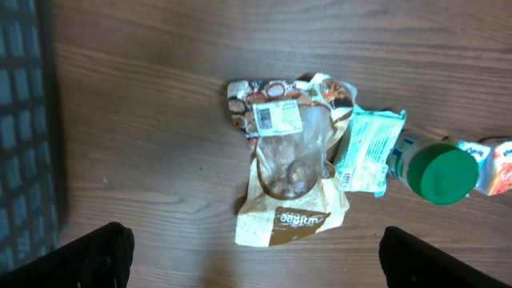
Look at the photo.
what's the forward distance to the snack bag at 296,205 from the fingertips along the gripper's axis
183 millimeters in the pointing direction.
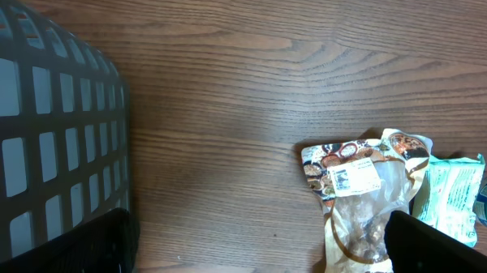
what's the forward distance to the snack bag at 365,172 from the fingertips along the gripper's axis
167 millimeters in the pointing direction.
